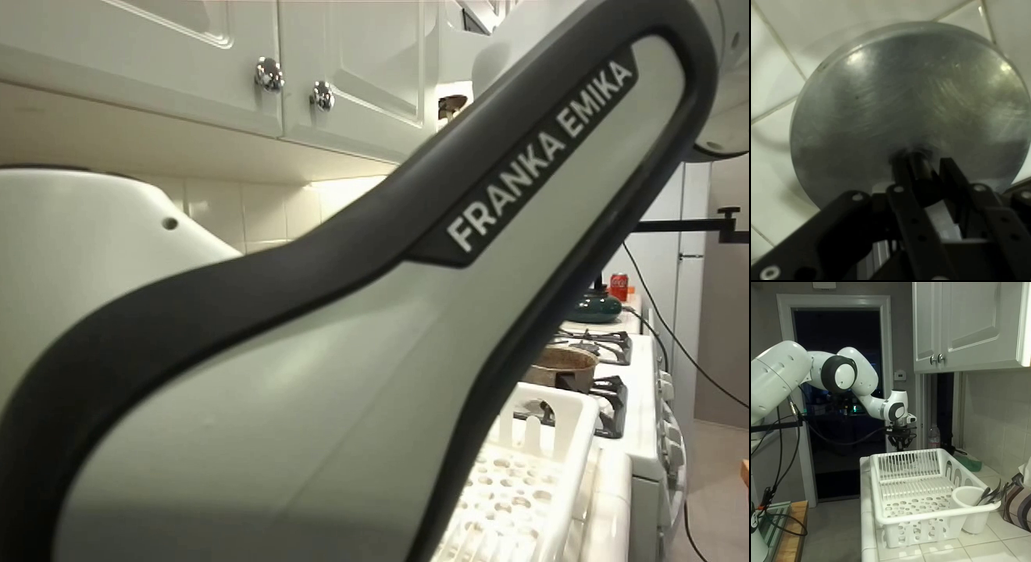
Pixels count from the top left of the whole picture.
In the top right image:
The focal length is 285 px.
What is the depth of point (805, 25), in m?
0.16
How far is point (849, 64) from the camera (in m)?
0.15
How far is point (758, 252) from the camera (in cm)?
26.2
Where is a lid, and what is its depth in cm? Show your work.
Pixel: (910, 101)
Endpoints: (790, 122), (1030, 100)
Span in the image = sqrt((1030 - 790)^2 + (122 - 100)^2) = 241 px
Physical span: about 13.5 cm
Depth = focal length * physical span / span in the image = 285 * 13.5 / 241 = 16.0 cm
